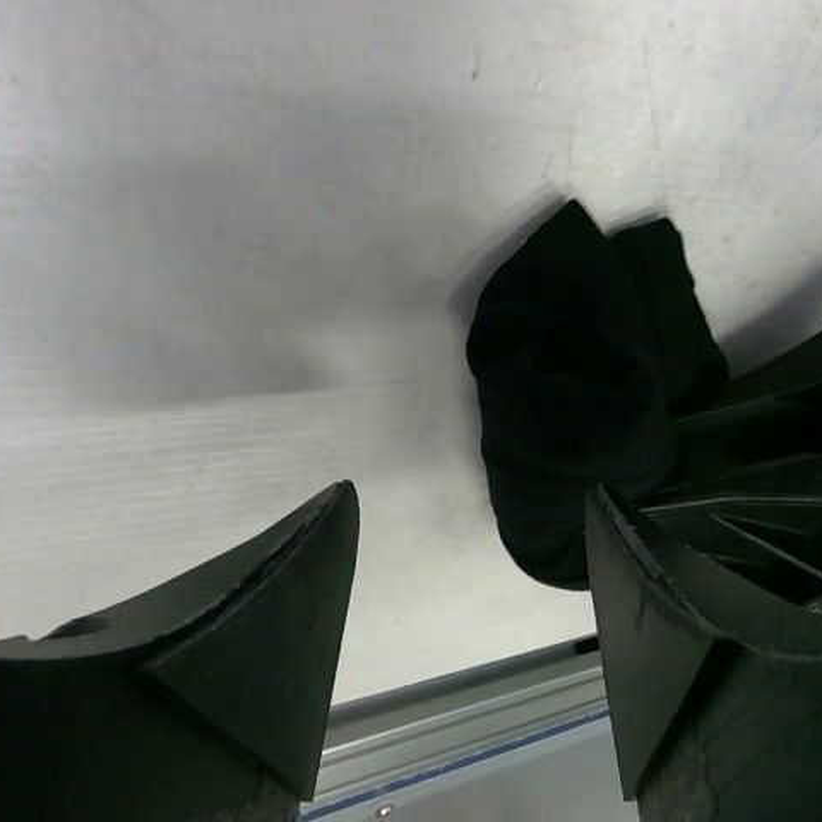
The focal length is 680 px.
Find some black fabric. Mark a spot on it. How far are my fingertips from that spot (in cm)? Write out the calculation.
Where the fingertips would meet: pixel (473, 496), depth: about 14.9 cm
Black fabric: pixel (589, 343), depth: about 17.3 cm
Forward = object depth - fingertip depth = 17.3 - 14.9 = 2.4 cm
Right of the fingertips: about 2.9 cm
Down from the fingertips: about -3.6 cm
Straight-line distance = sqrt(forward^2 + right^2 + down^2) = sqrt(2.4^2 + 2.9^2 + (-3.6)^2) = 5.2 cm
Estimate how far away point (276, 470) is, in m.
0.18
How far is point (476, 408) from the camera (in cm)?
20.0
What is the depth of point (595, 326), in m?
0.17
